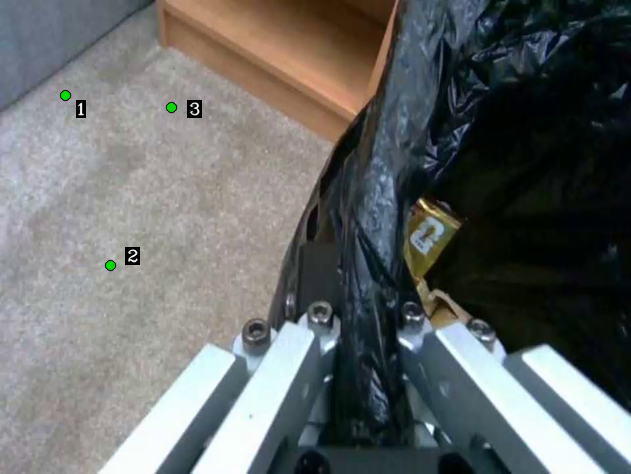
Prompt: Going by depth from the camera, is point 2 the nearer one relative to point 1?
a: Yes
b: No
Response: a

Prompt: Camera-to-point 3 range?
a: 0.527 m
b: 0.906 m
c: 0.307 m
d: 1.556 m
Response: a

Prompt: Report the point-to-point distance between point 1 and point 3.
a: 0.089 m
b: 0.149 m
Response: b

